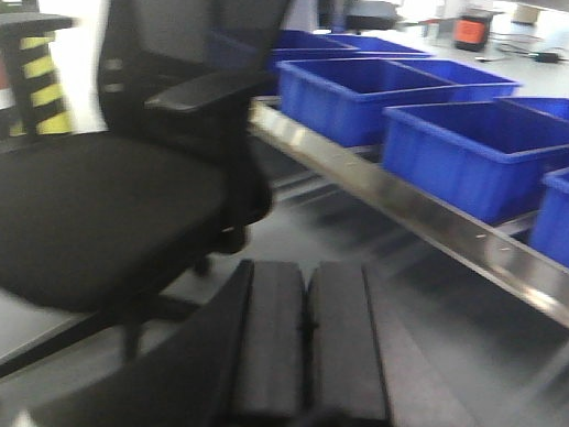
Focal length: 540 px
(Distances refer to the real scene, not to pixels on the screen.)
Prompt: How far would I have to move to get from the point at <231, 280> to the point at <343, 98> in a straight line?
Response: 119.7 cm.

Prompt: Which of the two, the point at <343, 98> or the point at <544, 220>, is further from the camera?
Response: The point at <343, 98>.

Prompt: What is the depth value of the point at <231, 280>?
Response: 11.4 cm.

